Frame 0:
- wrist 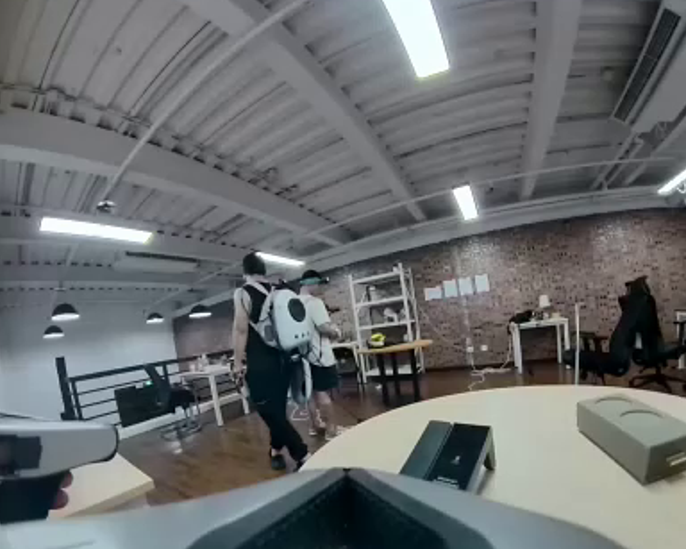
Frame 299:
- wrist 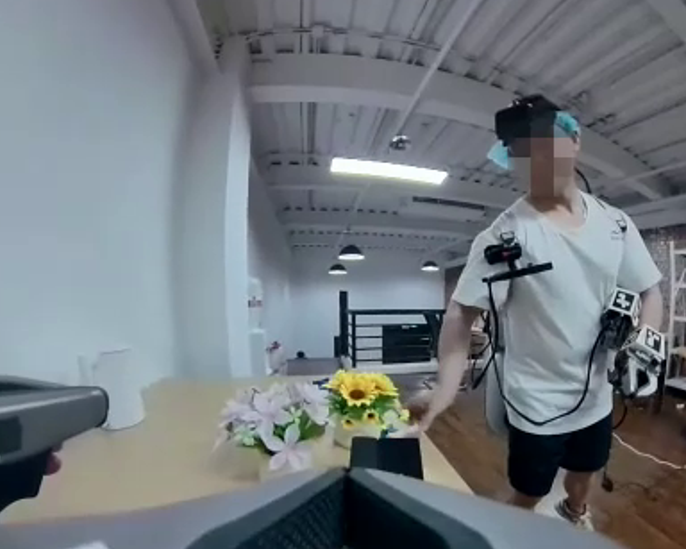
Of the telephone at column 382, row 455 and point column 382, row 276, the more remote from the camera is point column 382, row 276.
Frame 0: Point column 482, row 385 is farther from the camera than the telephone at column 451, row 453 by 9.0 feet.
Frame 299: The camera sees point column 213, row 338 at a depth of 4.5 feet.
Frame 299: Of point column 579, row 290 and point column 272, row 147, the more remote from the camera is point column 272, row 147.
